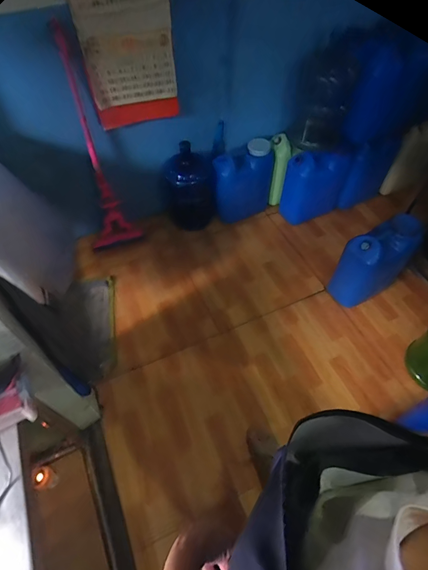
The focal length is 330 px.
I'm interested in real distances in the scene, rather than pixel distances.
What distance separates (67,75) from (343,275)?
52.98 inches

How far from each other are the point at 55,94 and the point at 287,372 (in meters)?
1.451

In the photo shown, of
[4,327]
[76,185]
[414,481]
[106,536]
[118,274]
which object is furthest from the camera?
[118,274]

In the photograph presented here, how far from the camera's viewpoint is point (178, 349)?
1.439m

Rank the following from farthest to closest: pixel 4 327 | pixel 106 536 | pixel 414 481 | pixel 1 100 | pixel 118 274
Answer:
pixel 118 274, pixel 1 100, pixel 106 536, pixel 4 327, pixel 414 481

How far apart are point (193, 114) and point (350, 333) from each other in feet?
4.049

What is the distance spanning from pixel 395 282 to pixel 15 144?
1.778 meters

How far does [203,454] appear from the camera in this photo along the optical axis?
1207 millimetres

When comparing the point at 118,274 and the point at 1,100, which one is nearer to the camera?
the point at 1,100

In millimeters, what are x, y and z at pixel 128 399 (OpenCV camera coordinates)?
(-339, 458, 1296)

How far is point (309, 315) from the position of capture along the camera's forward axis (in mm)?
1511

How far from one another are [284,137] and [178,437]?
56.26 inches

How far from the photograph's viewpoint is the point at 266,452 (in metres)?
1.178

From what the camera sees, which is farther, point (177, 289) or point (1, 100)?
point (177, 289)

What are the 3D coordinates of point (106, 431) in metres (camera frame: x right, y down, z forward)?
(-0.414, 0.567, 1.260)

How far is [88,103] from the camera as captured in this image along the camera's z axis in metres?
1.309

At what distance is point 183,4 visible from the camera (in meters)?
1.303

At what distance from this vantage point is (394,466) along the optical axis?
283 mm

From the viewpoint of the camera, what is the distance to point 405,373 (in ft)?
4.489

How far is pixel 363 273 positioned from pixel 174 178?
103.1 cm

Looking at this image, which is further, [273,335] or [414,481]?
[273,335]

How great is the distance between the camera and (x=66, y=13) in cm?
106.3

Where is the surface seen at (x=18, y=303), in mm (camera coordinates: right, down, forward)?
(-436, 42, 724)
